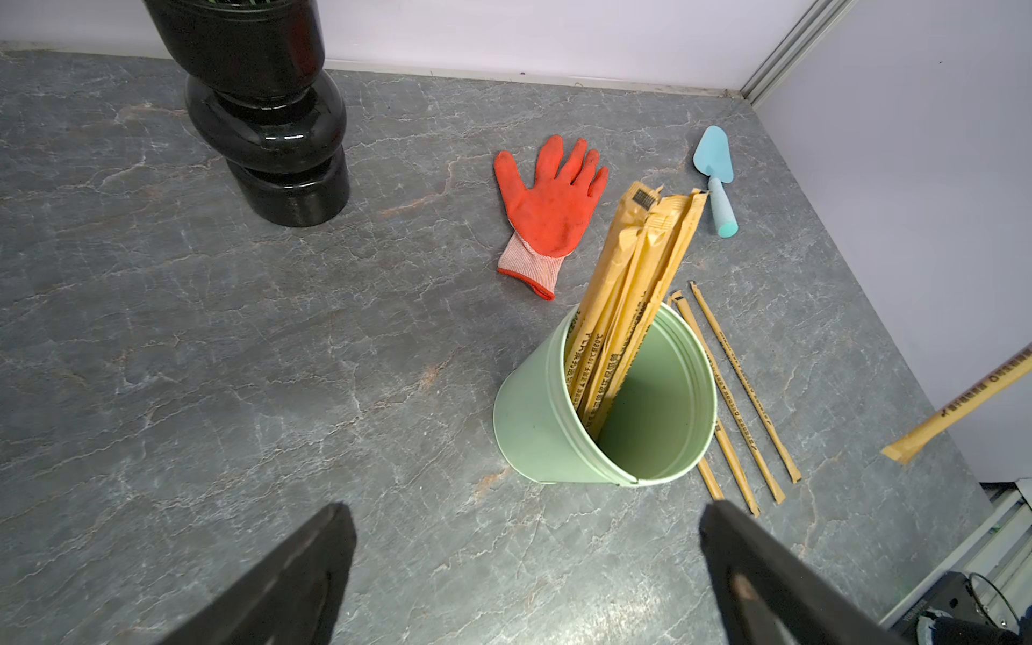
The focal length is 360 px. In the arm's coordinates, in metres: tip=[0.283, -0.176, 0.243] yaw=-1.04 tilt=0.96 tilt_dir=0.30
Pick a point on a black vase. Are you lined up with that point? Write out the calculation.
Black vase: pixel (263, 97)
Spot straight below the gripper: (433, 512)
Gap right in the image ≈ -0.146 m
Gap up in the image ≈ 0.227 m
Image right, in the arm's axes = (cos(yaw), sin(yaw)) = (cos(-1.04), sin(-1.04)) = (0.506, -0.862)
Image up, in the arm's axes = (-sin(yaw), cos(yaw)) = (0.862, 0.506)
Move = gap right × image right + gap up × image up = -0.146 × (0.506, -0.862) + 0.227 × (0.862, 0.506) = (0.122, 0.241) m
New position = tip + move = (0.283, -0.176) + (0.122, 0.241) = (0.405, 0.065) m
Length of the move = √(0.122² + 0.241²) = 0.270 m
Lined up (within 0.02 m)? 0.270 ≥ 0.02, so no
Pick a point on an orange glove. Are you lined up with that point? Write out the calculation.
Orange glove: pixel (550, 211)
Spot straight below the gripper: (433, 512)
Gap right in the image ≈ 0.101 m
Gap up in the image ≈ 0.295 m
Image right, in the arm's axes = (cos(yaw), sin(yaw)) = (cos(-1.04), sin(-1.04)) = (0.506, -0.862)
Image up, in the arm's axes = (-sin(yaw), cos(yaw)) = (0.862, 0.506)
Move = gap right × image right + gap up × image up = 0.101 × (0.506, -0.862) + 0.295 × (0.862, 0.506) = (0.305, 0.062) m
New position = tip + move = (0.283, -0.176) + (0.305, 0.062) = (0.588, -0.114) m
Length of the move = √(0.305² + 0.062²) = 0.311 m
Lined up (within 0.02 m)? 0.311 ≥ 0.02, so no
